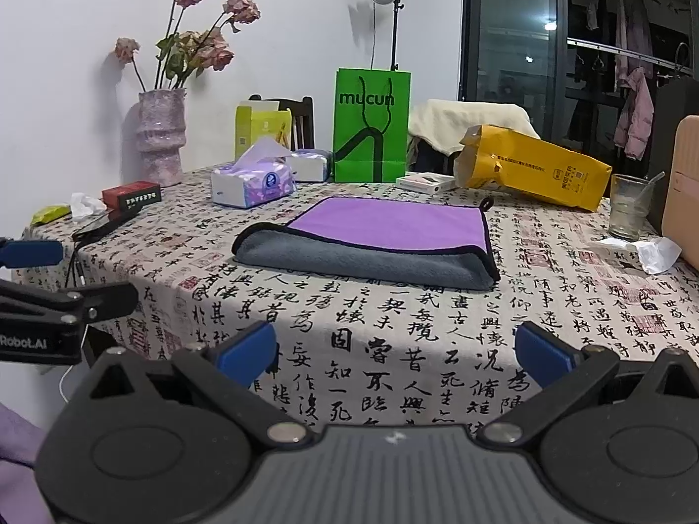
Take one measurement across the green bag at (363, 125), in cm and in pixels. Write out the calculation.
Physical span ≈ 17.2 cm
Opposite edges: (334, 124), (406, 128)
Apparent span = √((406 - 334)² + (128 - 124)²) = 72 px
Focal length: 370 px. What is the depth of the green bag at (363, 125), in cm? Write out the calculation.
Depth = focal length × physical span / apparent span = 370 × 17.2 / 72 = 88.4 cm
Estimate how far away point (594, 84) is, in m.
2.993
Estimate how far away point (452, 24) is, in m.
2.023
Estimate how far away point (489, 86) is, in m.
2.236
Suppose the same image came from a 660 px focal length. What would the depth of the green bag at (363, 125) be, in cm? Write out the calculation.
Depth = focal length × physical span / apparent span = 660 × 17.2 / 72 = 157.7 cm
